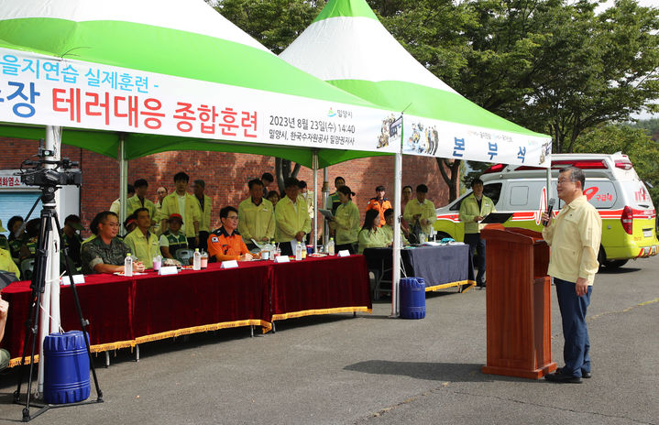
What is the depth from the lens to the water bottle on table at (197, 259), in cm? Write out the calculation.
Edge pixels: (197, 248), (195, 270)
Actual size across the view ≈ 24.1 cm
Apparent size = √((197 - 195)² + (270 - 248)²) = 22 px
Focal length ≈ 670 px
Distance from the camera = focal length × actual size / apparent size = 670 × 24.1 / 22 = 734.0 cm
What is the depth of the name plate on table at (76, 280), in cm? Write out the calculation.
Edge pixels: (60, 281), (84, 278)
Actual size across the view ≈ 22.6 cm
Apparent size = √((84 - 60)² + (281 - 278)²) = 24 px
Distance from the camera = focal length × actual size / apparent size = 670 × 22.6 / 24 = 630.9 cm
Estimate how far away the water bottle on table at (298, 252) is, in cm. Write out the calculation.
Edge pixels: (298, 241), (298, 260)
Actual size across the view ≈ 24.1 cm
Apparent size = 260 - 241 = 19 px
Distance from the camera = focal length × actual size / apparent size = 670 × 24.1 / 19 = 849.8 cm
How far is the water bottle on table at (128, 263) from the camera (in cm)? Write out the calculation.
Edge pixels: (128, 253), (128, 276)
Actual size across the view ≈ 23.8 cm
Apparent size = 276 - 253 = 23 px
Distance from the camera = focal length × actual size / apparent size = 670 × 23.8 / 23 = 693.3 cm
